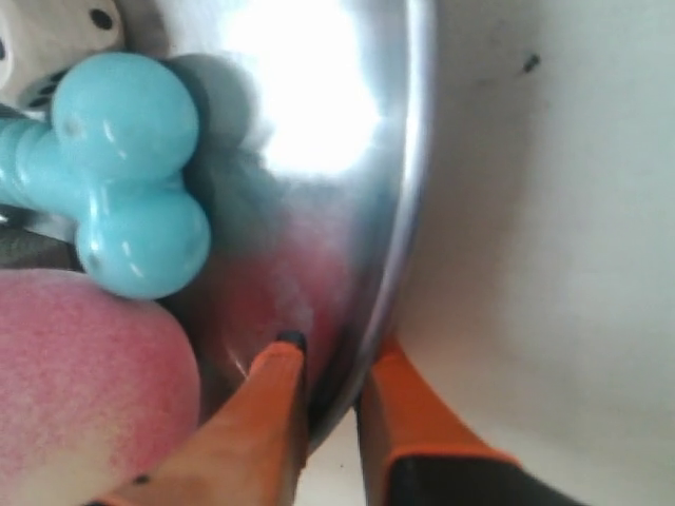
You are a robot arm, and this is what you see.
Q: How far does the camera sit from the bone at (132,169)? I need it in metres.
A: 0.103 metres
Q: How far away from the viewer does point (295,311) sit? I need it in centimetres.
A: 12.2 centimetres
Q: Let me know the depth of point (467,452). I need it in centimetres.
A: 7.1 centimetres
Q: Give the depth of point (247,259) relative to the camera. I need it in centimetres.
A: 12.6 centimetres
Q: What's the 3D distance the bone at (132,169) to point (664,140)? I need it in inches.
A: 3.8 inches
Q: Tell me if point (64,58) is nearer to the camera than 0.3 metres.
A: yes
